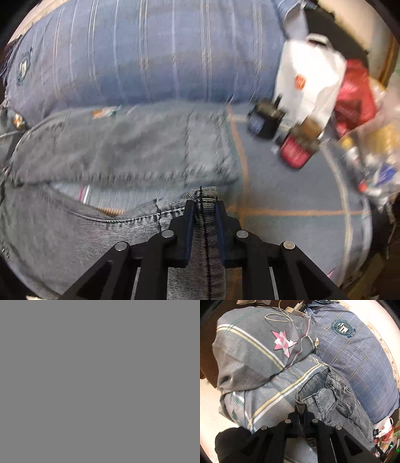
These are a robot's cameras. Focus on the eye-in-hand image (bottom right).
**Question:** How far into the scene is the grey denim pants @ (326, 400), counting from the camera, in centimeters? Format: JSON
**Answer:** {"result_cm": 21.6}

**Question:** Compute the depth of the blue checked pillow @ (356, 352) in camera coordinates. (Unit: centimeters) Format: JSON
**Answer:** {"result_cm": 35.6}

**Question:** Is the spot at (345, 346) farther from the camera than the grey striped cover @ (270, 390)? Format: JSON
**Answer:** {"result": true}

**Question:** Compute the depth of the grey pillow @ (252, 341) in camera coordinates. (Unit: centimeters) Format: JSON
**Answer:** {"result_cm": 12.6}

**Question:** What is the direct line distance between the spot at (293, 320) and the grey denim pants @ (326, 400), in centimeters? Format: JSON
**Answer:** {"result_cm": 34.2}

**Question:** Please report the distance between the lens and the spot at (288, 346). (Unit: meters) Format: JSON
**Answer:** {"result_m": 0.229}

